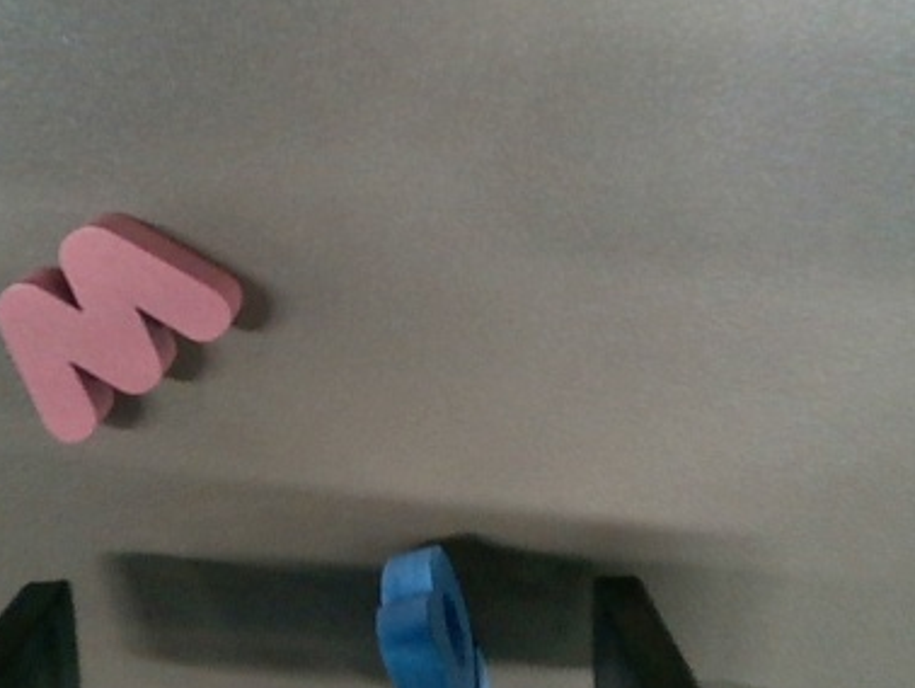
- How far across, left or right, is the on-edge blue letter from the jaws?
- right by 1.6 centimeters
